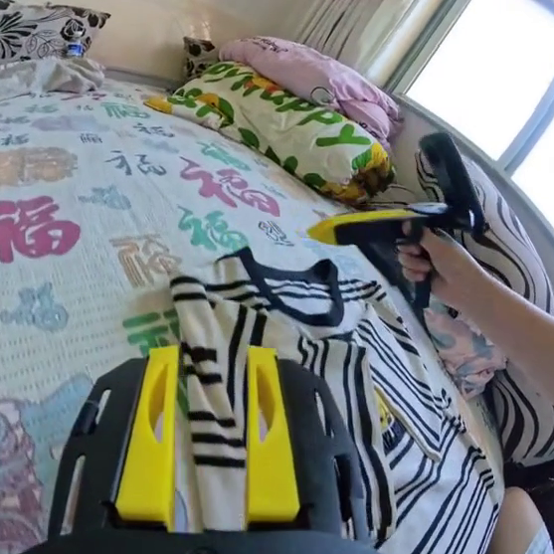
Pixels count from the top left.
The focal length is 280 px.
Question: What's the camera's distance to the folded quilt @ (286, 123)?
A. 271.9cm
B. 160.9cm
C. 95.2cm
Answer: C

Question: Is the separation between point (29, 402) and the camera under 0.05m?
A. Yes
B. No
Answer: B

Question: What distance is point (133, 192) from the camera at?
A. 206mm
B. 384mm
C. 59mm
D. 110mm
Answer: B

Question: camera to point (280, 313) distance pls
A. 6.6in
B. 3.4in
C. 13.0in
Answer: C

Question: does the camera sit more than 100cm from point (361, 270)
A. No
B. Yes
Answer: A

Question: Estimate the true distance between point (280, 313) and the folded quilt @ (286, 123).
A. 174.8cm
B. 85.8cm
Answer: B

